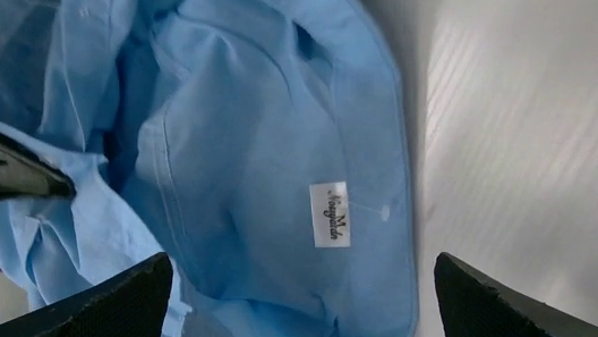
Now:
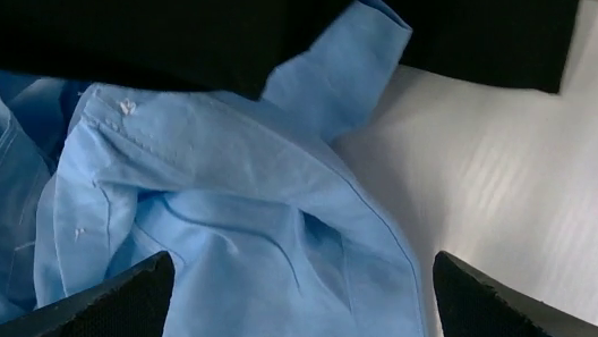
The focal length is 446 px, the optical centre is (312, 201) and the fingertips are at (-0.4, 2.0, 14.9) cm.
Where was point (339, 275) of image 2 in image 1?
[327, 91]
